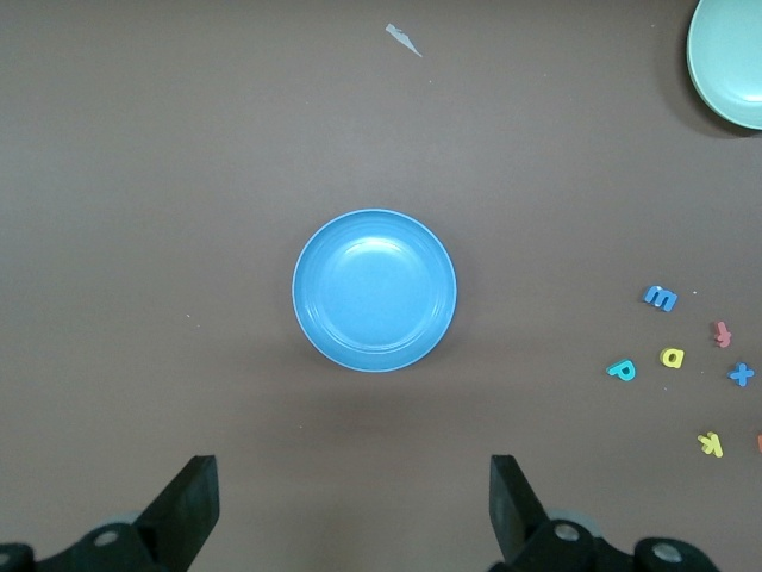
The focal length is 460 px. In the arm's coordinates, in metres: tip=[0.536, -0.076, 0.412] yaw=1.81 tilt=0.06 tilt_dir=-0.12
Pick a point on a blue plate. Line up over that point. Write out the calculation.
Blue plate: pixel (374, 292)
Going straight down, the gripper lands at: (383, 293)
Offset right in the image ≈ -0.011 m
Offset up in the image ≈ 0.001 m
Image right, in the arm's axes = (cos(yaw), sin(yaw)) = (cos(1.81), sin(1.81)) = (-0.237, 0.972)
Image up, in the arm's axes = (-sin(yaw), cos(yaw)) = (-0.972, -0.237)
Move = offset right × image right + offset up × image up = -0.011 × (-0.237, 0.972) + 0.001 × (-0.972, -0.237) = (0.002, -0.011) m
New position = tip + move = (0.536, -0.076) + (0.002, -0.011) = (0.538, -0.087) m
Distance to move = √(0.002² + (-0.011)²) = 0.011 m
Already lined up (within 0.02 m)? 0.011 < 0.02, so yes
